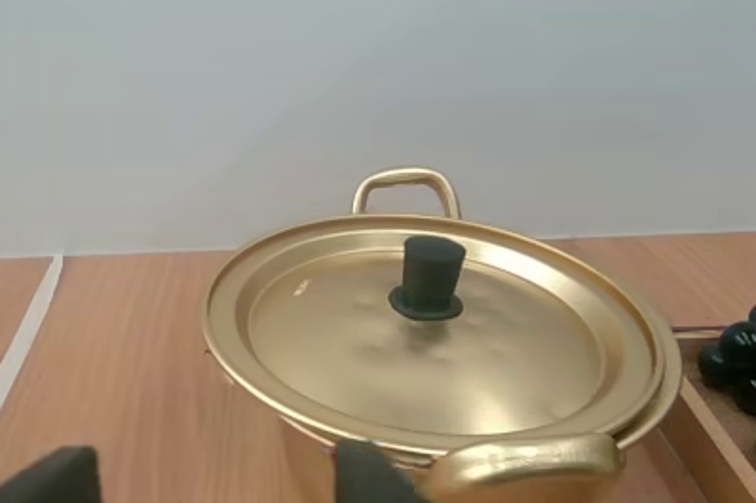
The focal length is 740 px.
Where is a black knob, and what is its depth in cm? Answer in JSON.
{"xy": [428, 272], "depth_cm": 26.7}
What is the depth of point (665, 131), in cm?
46.4
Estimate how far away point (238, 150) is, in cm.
46.0
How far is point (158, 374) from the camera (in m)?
0.38
